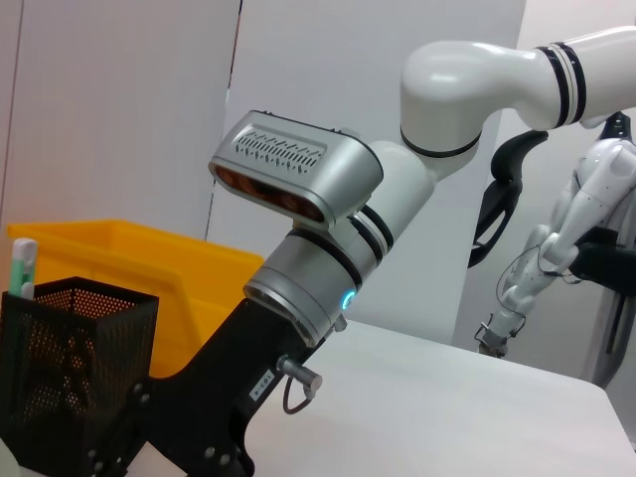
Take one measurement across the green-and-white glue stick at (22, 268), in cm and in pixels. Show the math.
Physical size ≈ 3.7 cm
Edges: (20, 296), (25, 239)
Apparent size = √((25 − 20)² + (296 − 239)²) = 57 px
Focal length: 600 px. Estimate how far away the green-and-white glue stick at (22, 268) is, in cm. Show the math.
Distance = focal length × physical size / apparent size = 600 × 3.7 / 57 = 38.9 cm
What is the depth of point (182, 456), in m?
0.316
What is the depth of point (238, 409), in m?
0.321
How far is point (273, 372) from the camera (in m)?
0.328
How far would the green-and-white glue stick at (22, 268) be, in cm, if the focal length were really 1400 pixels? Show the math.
Distance = focal length × physical size / apparent size = 1400 × 3.7 / 57 = 90.9 cm
